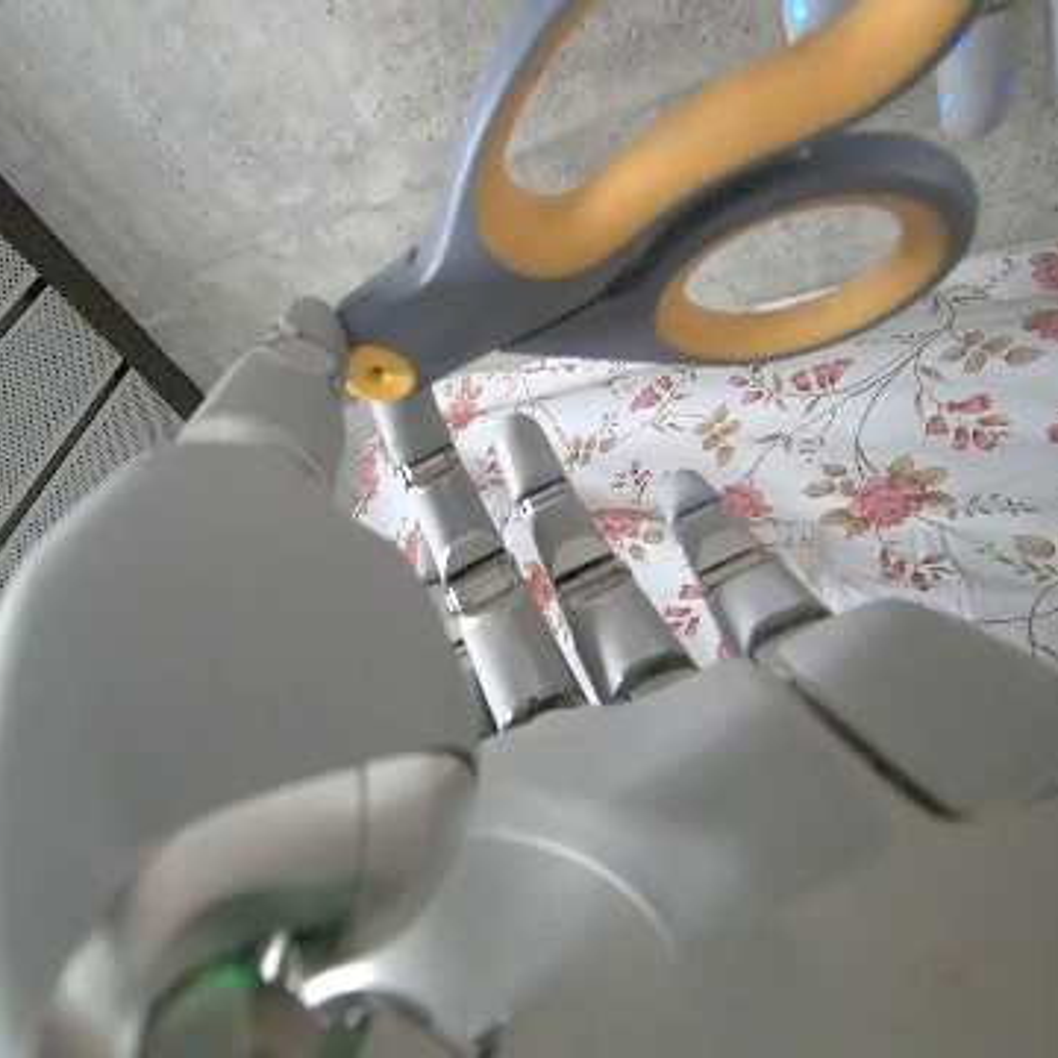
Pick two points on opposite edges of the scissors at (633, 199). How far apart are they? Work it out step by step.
Real size ≈ 7.8 cm
Edge pixels: (445, 199), (974, 199)
Size in the image = 974 - 445 = 529 px
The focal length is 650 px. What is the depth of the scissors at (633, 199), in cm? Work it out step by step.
Depth = focal length * real size / size in the image = 650 * 7.8 / 529 = 9.6 cm
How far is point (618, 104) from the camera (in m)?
0.784
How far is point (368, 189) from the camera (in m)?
0.979
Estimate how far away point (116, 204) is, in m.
1.156
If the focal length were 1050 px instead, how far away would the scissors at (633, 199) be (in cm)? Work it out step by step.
Depth = focal length * real size / size in the image = 1050 * 7.8 / 529 = 15.5 cm
